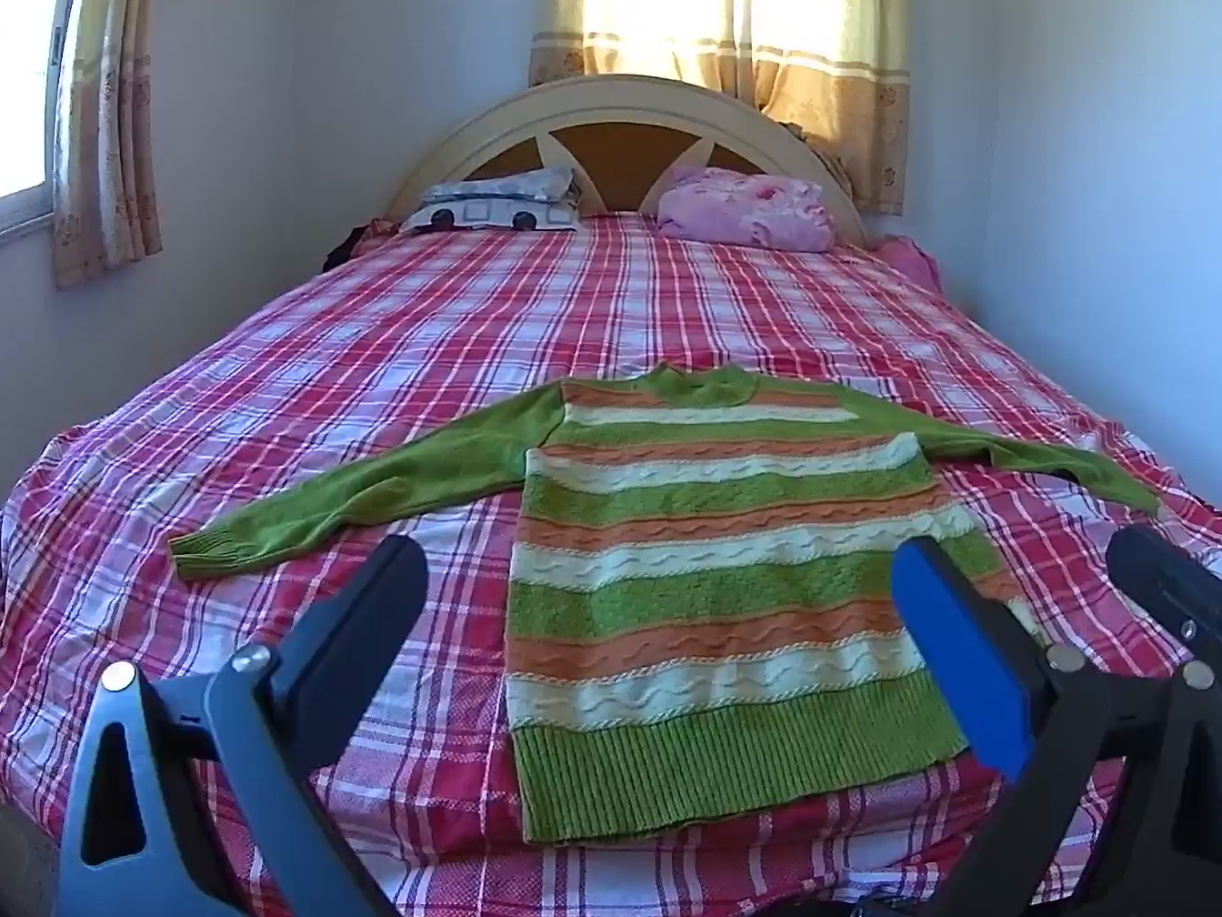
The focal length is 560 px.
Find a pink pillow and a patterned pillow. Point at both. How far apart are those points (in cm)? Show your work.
Pink pillow: pixel (750, 210), depth ≈ 163.6 cm
Patterned pillow: pixel (500, 201), depth ≈ 169.6 cm
Gap across the image ≈ 79.9 cm
Depth gap = 169.6 - 163.6 = 6.0 cm
Straight-line distance = √(gap across the image² + depth gap²) = √(79.9² + 6.0²) = 80.1 cm
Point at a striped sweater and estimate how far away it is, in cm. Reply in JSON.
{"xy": [718, 579], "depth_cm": 38.5}
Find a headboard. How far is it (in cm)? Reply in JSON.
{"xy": [618, 124], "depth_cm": 188.1}
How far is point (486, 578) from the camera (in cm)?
38.7
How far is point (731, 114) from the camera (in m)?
1.863
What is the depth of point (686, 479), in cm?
50.8
